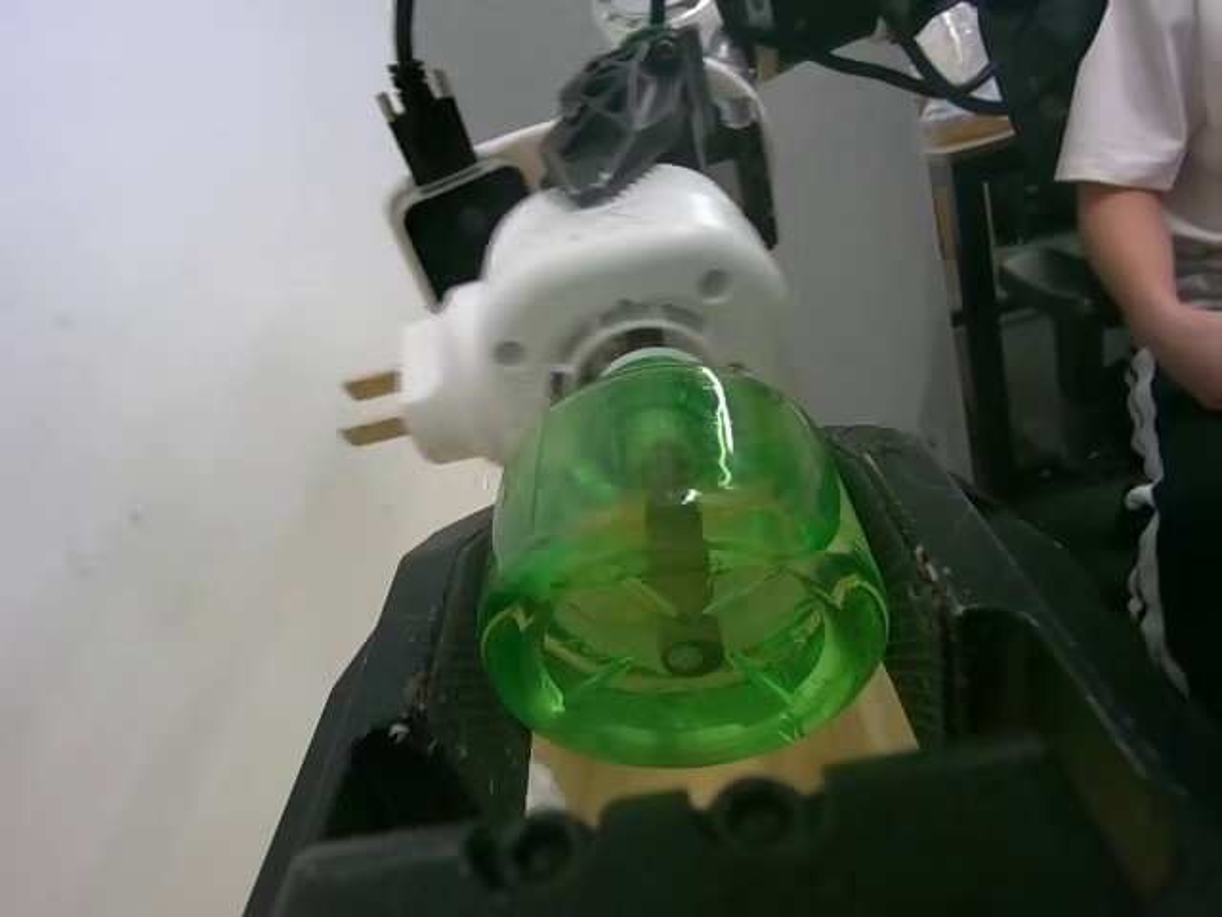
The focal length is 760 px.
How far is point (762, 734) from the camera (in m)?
0.084
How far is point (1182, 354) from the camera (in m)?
0.781
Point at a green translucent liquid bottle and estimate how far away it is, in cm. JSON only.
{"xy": [684, 606], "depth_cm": 7.8}
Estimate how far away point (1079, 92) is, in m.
0.834
